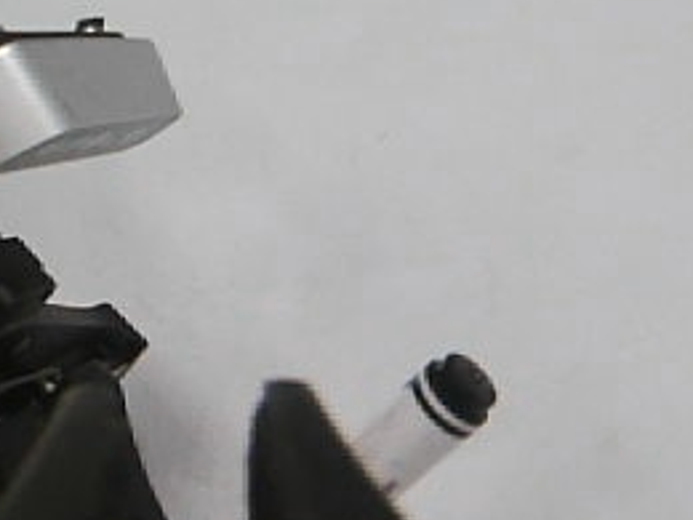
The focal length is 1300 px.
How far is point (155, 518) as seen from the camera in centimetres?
30.6

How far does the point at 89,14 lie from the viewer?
0.583 metres

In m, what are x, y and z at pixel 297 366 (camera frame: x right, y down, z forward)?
(-0.016, 0.034, 0.423)

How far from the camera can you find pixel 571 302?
39.0cm

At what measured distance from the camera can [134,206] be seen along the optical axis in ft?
1.646

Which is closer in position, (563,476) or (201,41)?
(563,476)

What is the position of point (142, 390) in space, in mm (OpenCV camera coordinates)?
(-70, 45, 449)

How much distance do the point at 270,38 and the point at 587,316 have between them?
0.193 metres

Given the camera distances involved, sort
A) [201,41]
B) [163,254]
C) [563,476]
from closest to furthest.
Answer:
[563,476]
[163,254]
[201,41]

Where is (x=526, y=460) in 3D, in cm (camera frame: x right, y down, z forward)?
(4.8, 5.3, 37.0)

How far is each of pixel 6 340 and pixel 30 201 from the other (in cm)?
24.9

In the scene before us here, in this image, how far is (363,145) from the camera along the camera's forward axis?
463 millimetres

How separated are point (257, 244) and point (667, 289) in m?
0.146

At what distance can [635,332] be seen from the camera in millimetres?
375

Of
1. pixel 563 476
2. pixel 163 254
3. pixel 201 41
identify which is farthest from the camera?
pixel 201 41

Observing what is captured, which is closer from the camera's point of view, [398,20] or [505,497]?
[505,497]

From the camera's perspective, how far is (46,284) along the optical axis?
0.314 metres

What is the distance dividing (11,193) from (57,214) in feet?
0.113

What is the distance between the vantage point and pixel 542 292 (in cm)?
39.6

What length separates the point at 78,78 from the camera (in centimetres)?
28.0

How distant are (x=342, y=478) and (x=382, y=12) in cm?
41.1

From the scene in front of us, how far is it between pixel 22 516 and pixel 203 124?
1.400ft
